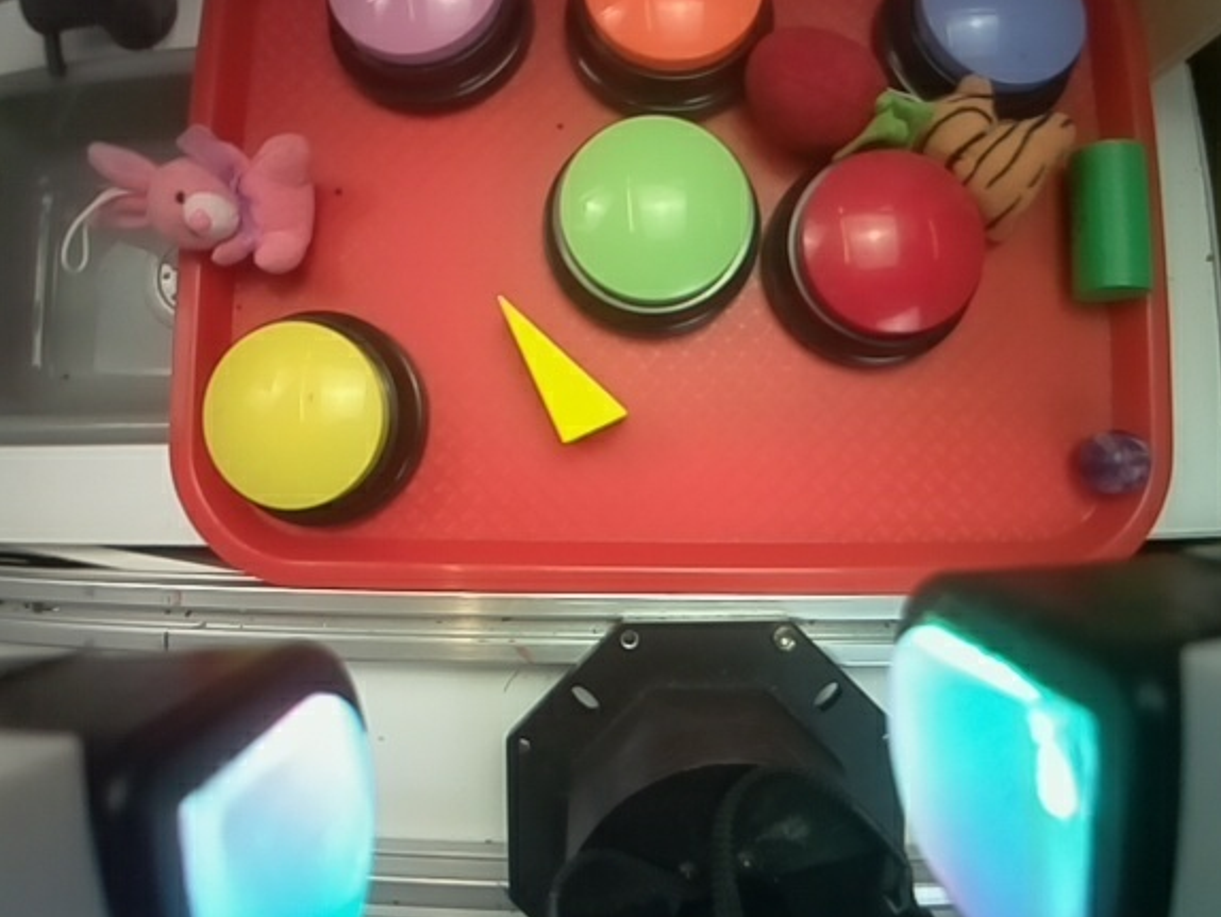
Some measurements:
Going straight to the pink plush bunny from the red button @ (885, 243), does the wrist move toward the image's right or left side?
left
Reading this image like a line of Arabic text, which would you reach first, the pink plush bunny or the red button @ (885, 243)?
the red button
